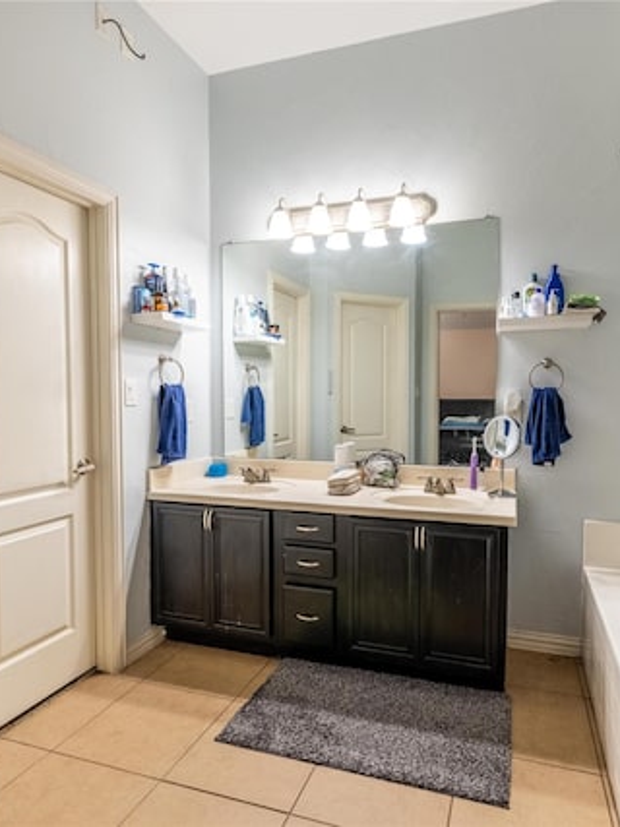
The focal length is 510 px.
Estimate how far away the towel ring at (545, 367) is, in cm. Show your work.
Edges: (528, 375), (565, 375)
Real span ≈ 17.7 cm
Span in pixels = 565 − 528 = 37 px
Depth = focal length × real span ÷ span in pixels = 510 × 17.7 ÷ 37 = 244.0 cm
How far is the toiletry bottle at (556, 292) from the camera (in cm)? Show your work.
Edges: (552, 264), (556, 314)
Real span ≈ 22.5 cm
Span in pixels = √((556 − 552)² + (314 − 264)²) = 50 px
Depth = focal length × real span ÷ span in pixels = 510 × 22.5 ÷ 50 = 229.5 cm
